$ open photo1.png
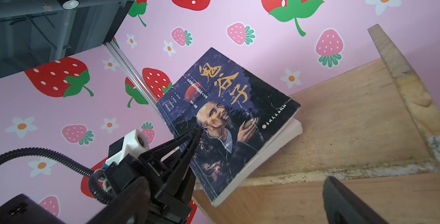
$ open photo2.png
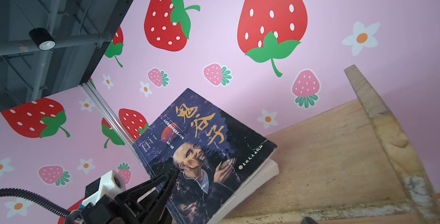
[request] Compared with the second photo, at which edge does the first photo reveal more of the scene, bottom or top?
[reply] Bottom.
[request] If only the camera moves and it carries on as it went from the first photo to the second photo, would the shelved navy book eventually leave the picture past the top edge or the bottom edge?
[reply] The bottom edge.
